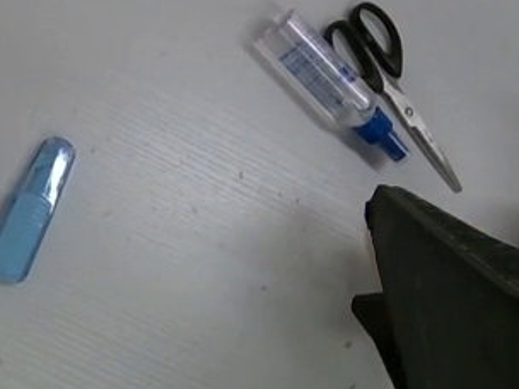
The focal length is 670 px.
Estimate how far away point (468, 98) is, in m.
0.520
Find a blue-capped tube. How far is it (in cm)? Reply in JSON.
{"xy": [328, 84], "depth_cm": 44.7}
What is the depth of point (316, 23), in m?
0.482
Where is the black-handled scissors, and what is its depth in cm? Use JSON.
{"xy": [393, 75], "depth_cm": 49.1}
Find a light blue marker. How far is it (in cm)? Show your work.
Location: (28, 209)
Endpoints: (11, 200), (49, 218)
Size in pixels = √((49 − 11)² + (218 − 200)²) = 42 px
Actual size ≈ 2.3 cm
Distance = focal length × actual size ÷ size in pixels = 670 × 2.3 ÷ 42 = 36.7 cm
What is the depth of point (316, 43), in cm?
44.6
